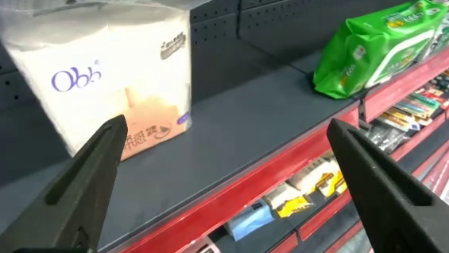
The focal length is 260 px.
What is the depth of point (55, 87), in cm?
23.1
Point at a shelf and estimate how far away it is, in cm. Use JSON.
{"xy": [265, 126], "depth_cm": 36.8}
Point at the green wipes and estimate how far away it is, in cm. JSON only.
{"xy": [376, 45], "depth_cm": 33.6}
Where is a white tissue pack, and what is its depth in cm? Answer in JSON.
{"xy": [106, 78], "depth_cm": 25.0}
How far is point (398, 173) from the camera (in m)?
0.090
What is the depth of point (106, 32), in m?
0.228
